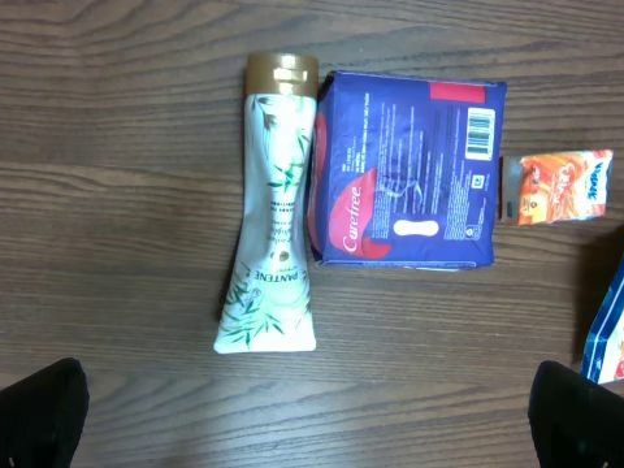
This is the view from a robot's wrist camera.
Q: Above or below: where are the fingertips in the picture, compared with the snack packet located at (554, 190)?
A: Below.
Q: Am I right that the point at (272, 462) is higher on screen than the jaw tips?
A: No.
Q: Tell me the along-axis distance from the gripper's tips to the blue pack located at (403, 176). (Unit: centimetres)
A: Roughly 19 centimetres.
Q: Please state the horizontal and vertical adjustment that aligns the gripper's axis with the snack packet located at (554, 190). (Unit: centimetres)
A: Right: 19 centimetres and down: 3 centimetres.
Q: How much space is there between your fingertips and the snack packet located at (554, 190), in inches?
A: Roughly 11 inches.
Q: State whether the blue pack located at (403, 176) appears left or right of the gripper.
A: Right.
